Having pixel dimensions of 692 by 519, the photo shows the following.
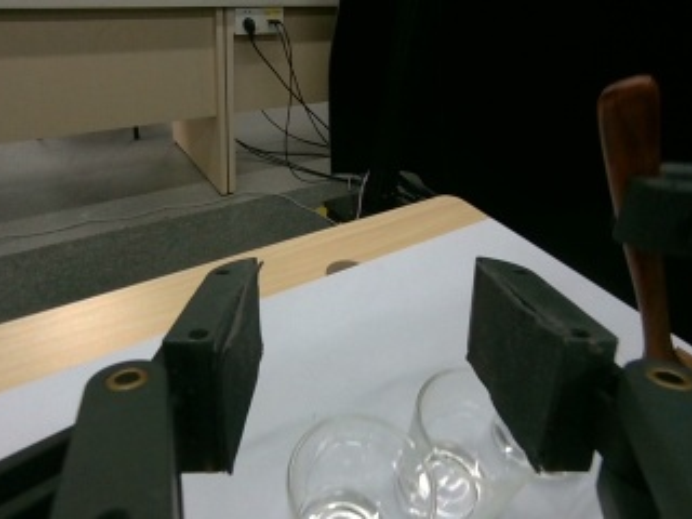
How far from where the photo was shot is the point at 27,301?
4.149 ft

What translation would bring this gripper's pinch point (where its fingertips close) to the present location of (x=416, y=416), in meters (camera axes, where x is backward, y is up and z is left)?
(-0.148, -0.079, -0.034)

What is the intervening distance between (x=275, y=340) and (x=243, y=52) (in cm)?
140.8

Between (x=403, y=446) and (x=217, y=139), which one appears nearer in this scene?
(x=403, y=446)

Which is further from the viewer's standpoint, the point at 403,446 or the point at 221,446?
the point at 403,446

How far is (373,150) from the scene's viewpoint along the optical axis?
5.521 feet

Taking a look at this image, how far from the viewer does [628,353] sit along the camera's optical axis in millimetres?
443

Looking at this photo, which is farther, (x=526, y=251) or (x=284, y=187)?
(x=284, y=187)

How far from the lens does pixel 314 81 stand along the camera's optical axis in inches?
69.43

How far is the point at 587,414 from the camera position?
0.245 feet

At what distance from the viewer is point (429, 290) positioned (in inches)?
18.94

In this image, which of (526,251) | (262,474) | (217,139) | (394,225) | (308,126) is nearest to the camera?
(262,474)

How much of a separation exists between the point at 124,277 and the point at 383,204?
3.047 feet

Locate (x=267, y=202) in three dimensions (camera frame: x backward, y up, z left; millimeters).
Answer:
(-1836, 225, 312)

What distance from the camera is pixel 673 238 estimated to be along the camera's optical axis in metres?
0.156

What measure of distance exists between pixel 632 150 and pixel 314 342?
30.0 cm

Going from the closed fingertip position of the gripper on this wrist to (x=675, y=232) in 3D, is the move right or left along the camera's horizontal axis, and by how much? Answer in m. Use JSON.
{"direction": "right", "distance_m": 0.101}

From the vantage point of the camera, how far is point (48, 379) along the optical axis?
1.128 ft

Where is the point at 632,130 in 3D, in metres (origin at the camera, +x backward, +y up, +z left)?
(-0.151, 0.041, -0.090)

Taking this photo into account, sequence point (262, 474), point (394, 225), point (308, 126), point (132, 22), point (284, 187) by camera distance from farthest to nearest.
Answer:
1. point (308, 126)
2. point (284, 187)
3. point (132, 22)
4. point (394, 225)
5. point (262, 474)

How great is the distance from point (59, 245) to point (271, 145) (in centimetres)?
107.2

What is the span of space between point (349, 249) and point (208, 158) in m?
1.474

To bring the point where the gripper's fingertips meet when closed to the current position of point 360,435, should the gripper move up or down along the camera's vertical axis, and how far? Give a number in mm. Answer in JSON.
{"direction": "down", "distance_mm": 89}

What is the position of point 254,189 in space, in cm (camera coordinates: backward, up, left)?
(-190.6, 28.7, 37.7)

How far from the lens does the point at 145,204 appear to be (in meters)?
1.729

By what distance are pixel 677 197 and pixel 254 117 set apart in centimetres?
252.1

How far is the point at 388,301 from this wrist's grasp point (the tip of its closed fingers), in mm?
351
